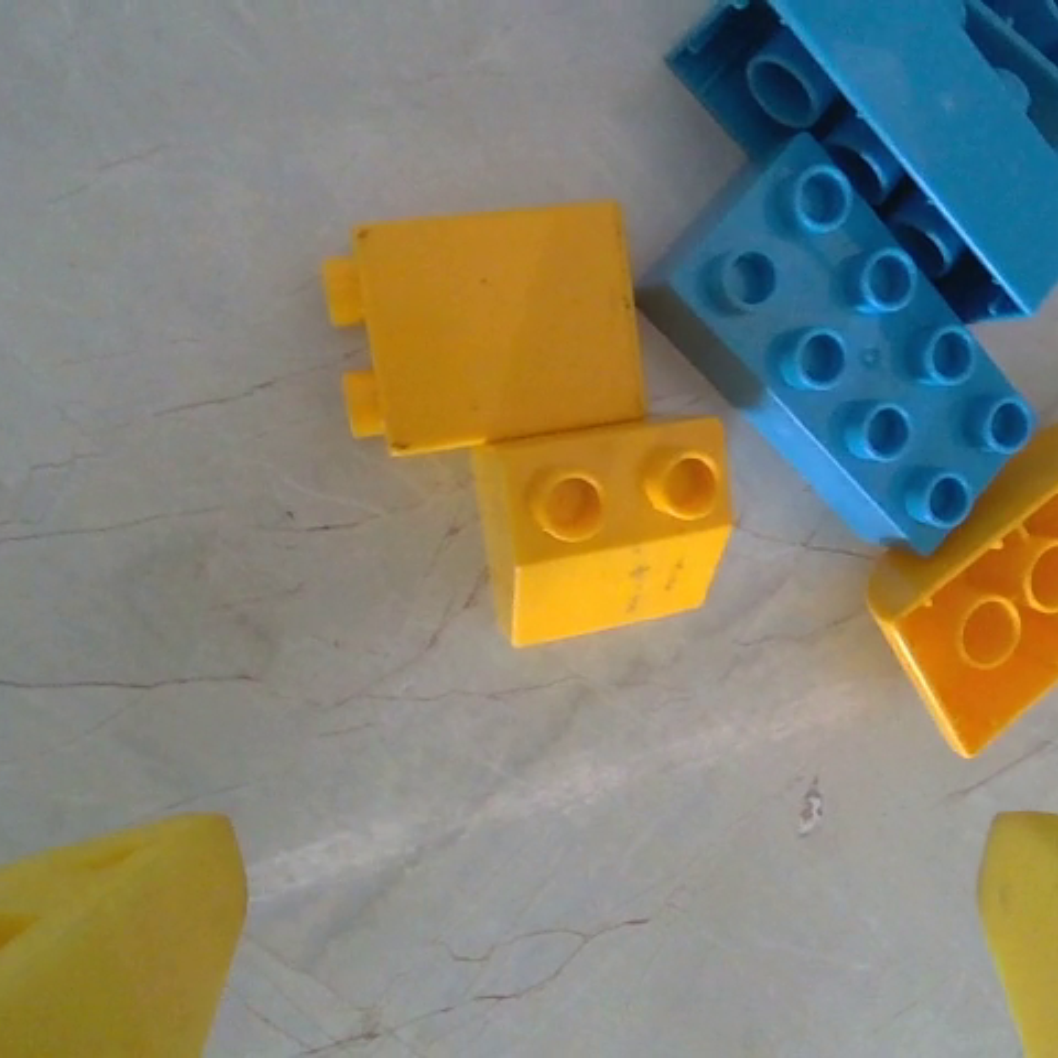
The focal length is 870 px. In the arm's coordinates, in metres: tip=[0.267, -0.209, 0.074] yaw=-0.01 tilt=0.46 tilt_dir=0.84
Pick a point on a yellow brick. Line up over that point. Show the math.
Yellow brick: pixel (600, 530)
Going straight down, the gripper lands at: (504, 704)
Gap right in the picture ~ 0.008 m
Gap up in the picture ~ 0.033 m
Picture right, in the arm's axes = (cos(yaw), sin(yaw)) = (cos(-0.01), sin(-0.01)) = (1.000, -0.010)
Picture up, in the arm's axes = (-sin(yaw), cos(yaw)) = (0.010, 1.000)
Move = gap right * picture right + gap up * picture up = 0.008 * (1.000, -0.010) + 0.033 * (0.010, 1.000) = (0.008, 0.033) m
Target = tip + move = (0.267, -0.209) + (0.008, 0.033) = (0.275, -0.176) m
Length of the move = sqrt(0.008**2 + 0.033**2) = 0.034 m
Lined up to begin with (within 0.02 m)? 0.034 >= 0.02, so no
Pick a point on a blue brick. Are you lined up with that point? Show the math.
Blue brick: pixel (860, 331)
Going straight down, the gripper lands at: (504, 704)
Gap right in the picture ~ 0.052 m
Gap up in the picture ~ 0.062 m
Picture right, in the arm's axes = (cos(yaw), sin(yaw)) = (cos(-0.01), sin(-0.01)) = (1.000, -0.010)
Picture up, in the arm's axes = (-sin(yaw), cos(yaw)) = (0.010, 1.000)
Move = gap right * picture right + gap up * picture up = 0.052 * (1.000, -0.010) + 0.062 * (0.010, 1.000) = (0.053, 0.061) m
Target = tip + move = (0.267, -0.209) + (0.053, 0.061) = (0.320, -0.148) m
Length of the move = sqrt(0.053**2 + 0.061**2) = 0.081 m
Lined up (within 0.02 m)? 0.081 >= 0.02, so no
